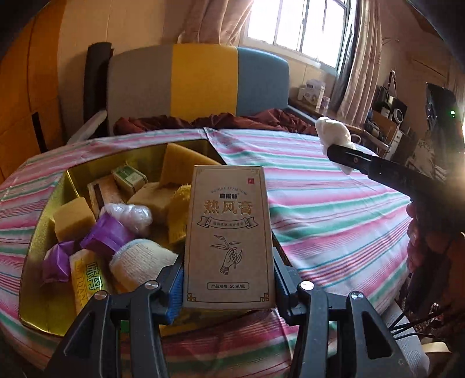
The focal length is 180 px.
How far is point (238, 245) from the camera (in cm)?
9.9
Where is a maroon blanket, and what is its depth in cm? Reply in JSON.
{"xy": [276, 120], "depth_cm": 68.8}
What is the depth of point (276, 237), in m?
0.225
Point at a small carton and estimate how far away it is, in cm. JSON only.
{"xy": [228, 259], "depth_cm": 9.6}
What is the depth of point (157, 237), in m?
0.193
